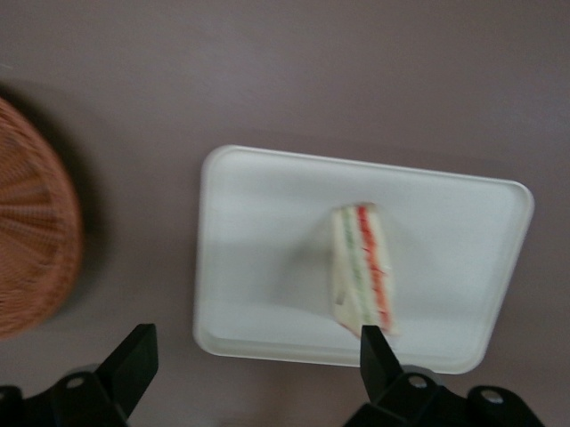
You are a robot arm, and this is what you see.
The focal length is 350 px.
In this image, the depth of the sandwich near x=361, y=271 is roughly 0.345 meters.
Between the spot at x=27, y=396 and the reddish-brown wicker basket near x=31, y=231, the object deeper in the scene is the spot at x=27, y=396.
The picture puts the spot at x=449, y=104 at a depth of 0.372 meters.
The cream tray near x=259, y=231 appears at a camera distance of 0.405 meters.
